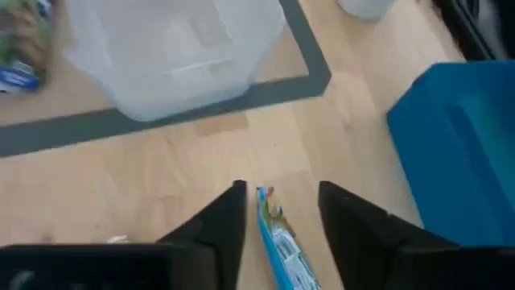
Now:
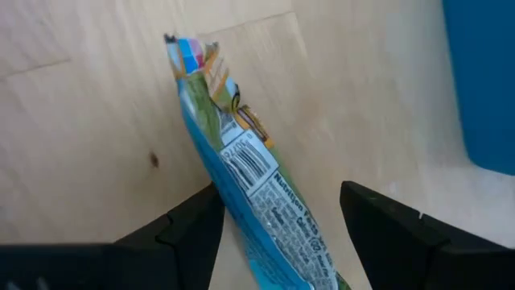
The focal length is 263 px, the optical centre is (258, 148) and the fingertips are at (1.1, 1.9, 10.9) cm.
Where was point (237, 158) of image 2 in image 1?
[281, 244]
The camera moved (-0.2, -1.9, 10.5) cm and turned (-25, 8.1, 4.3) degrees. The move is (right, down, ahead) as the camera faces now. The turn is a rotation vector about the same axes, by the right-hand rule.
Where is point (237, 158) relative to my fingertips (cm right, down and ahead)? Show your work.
In image 1: (281, 244)
Lens distortion: small
With the camera's turn undone = (281, 244) rotated by (25, -8.1, -4.3) degrees = (245, 125)
Shift in y = 125 − 158 = -33 px
Pixels from centre = 125 − 148 = -23 px
Depth = (focal length × move down − pixels from centre × move ahead) ÷ shift = (263 × (-1.9) − (-23) × 10.5) ÷ (-33) = (-499.7 − (-241.5)) ÷ (-33) = -258.2 ÷ (-33) = 7.8 cm
Right of the camera = (x − centre x) × depth ÷ focal length = (237 − 258) × 7.8 ÷ 263 = -0.6 cm
Down from the camera = (y − centre y) × depth ÷ focal length = (158 − 148) × 7.8 ÷ 263 = 0.3 cm
Offset = (right, down, depth) − fingertips = (-0.6, 0.3, 7.8) − (1.1, 1.9, 10.9) = (-1.7, -1.6, -3.1) cm
Between the fingers? no
